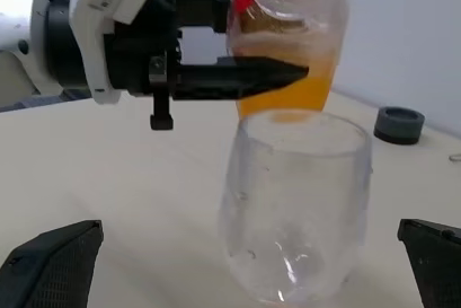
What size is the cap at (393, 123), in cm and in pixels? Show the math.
Actual span ≈ 6.5 cm
Opposite edges: (376, 120), (421, 130)
Span in the image = sqrt((421 - 376)^2 + (130 - 120)^2) = 46 px
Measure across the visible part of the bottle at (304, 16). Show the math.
Actual span ≈ 6.7 cm
Opposite edges: (227, 24), (347, 12)
Span in the image = sqrt((347 - 227)^2 + (24 - 12)^2) = 121 px
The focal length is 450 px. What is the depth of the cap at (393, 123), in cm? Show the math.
Distance = focal length * actual span / span in the image = 450 * 6.5 / 46 = 63.6 cm
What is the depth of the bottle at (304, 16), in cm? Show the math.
Distance = focal length * actual span / span in the image = 450 * 6.7 / 121 = 24.9 cm
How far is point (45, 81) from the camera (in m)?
0.259
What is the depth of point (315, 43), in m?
0.244
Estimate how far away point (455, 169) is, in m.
0.584
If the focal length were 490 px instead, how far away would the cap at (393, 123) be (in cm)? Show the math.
Distance = focal length * actual span / span in the image = 490 * 6.5 / 46 = 69.2 cm
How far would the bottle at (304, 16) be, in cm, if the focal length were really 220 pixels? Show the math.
Distance = focal length * actual span / span in the image = 220 * 6.7 / 121 = 12.2 cm
